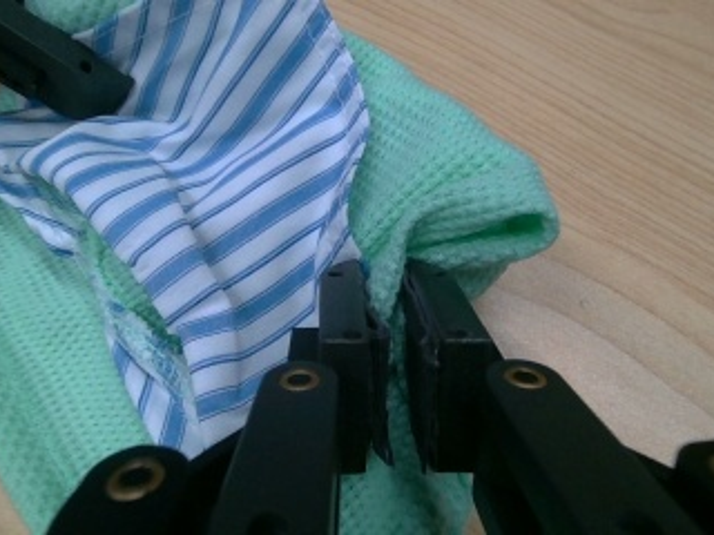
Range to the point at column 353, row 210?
approx. 10.6 centimeters

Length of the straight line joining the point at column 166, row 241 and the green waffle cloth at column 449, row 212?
approx. 5.6 centimeters

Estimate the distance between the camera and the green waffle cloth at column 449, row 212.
approx. 9.5 centimeters

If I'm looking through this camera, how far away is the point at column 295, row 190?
approx. 10.9 centimeters

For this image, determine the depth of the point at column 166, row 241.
approx. 9.6 centimeters

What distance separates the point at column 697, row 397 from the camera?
approx. 11.8 centimeters

